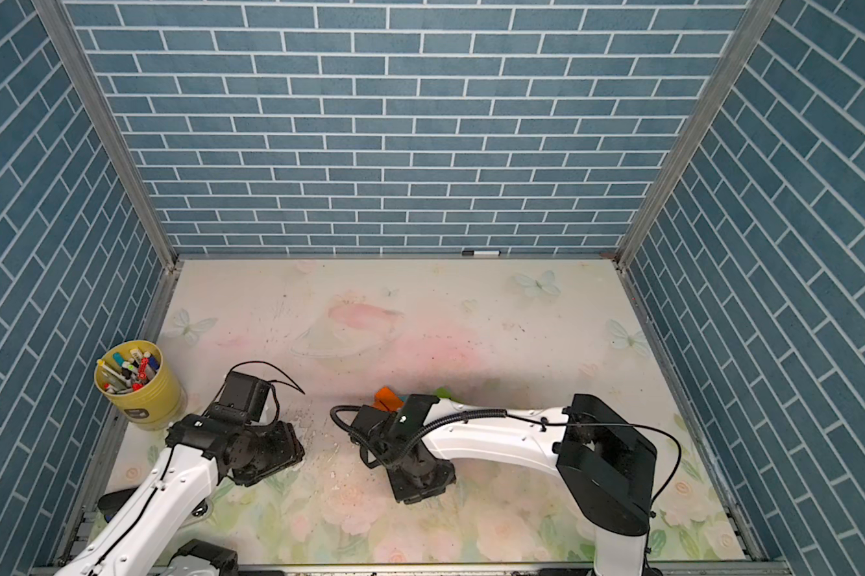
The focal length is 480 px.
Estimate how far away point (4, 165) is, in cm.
72.2
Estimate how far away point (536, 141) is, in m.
1.020
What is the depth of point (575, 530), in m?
0.822
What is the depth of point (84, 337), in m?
0.919
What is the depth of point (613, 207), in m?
1.165
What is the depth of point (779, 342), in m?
0.790
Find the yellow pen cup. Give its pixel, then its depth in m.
(135, 377), 0.900 m
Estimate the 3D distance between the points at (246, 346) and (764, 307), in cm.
99.3
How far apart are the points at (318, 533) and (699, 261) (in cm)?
92.5
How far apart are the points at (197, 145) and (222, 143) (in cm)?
5.5
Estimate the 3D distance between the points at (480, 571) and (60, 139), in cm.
104.4
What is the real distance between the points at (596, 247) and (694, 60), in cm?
48.1
